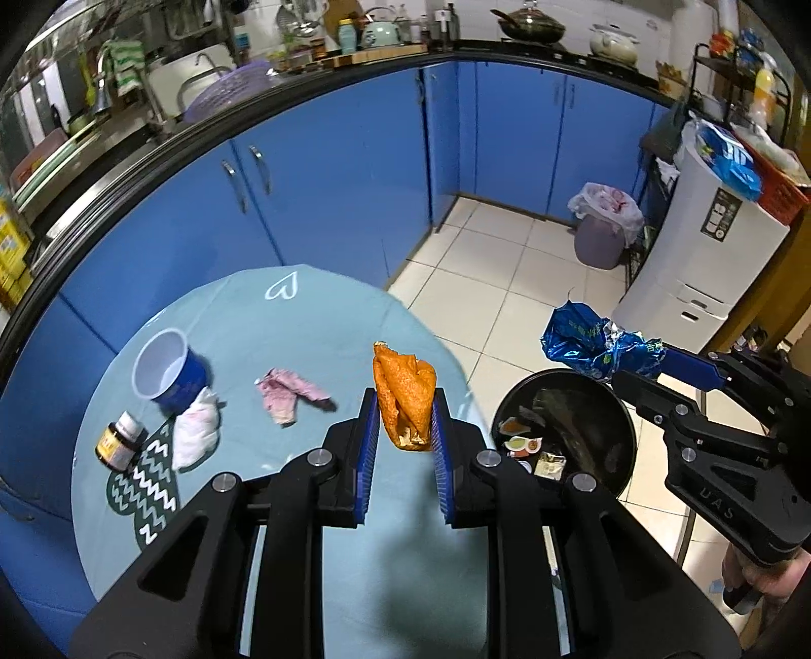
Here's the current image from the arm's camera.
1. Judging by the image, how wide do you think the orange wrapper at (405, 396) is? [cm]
Approximately 2.0 cm
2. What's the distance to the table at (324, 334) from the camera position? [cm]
Approximately 31.1 cm
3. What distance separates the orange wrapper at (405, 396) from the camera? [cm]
Approximately 11.0 cm
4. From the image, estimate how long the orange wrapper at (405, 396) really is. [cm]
Approximately 3.6 cm
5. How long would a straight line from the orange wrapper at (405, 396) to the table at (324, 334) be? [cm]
Approximately 21.8 cm
